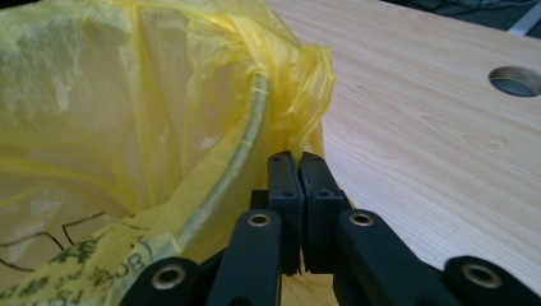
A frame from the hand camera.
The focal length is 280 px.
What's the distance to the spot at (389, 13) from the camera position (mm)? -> 393 millimetres
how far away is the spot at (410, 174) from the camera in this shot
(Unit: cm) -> 23.6 centimetres
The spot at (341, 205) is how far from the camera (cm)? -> 7.7 centimetres
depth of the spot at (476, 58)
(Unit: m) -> 0.313 metres
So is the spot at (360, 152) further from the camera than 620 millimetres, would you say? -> No
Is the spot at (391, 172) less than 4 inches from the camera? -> No
